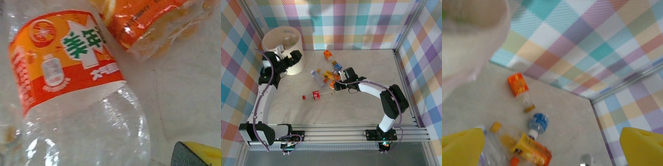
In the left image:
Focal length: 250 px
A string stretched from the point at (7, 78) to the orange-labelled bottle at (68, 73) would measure 0.08 m.
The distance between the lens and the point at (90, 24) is 0.13 m.
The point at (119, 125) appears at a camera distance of 0.13 m.
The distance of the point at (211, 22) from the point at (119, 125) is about 0.09 m.
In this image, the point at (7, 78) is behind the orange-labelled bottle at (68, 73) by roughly 0.06 m.
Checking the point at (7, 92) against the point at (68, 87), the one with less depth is the point at (68, 87).
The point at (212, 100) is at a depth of 0.16 m.
